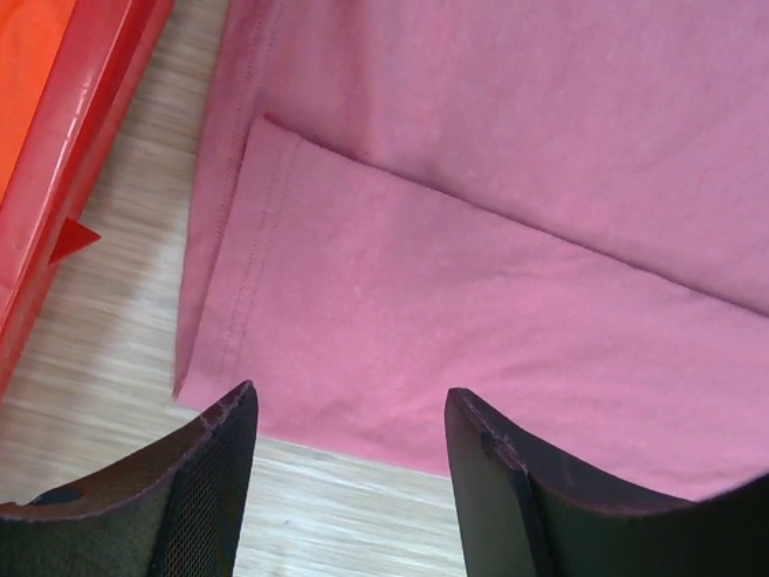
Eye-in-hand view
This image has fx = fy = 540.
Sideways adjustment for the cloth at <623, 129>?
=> Seen from the wrist camera, the cloth at <623, 129> is offset from the fingertips by 10.9 cm to the right.
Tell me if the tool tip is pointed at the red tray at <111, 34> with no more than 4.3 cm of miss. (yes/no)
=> no
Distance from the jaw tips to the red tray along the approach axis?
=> The approach-axis offset between the TCP and the red tray is 6.3 cm.
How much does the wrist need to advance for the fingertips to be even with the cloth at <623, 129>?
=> The cloth at <623, 129> lies ahead of the gripper tips, along the gripper axis, by 12.1 cm.
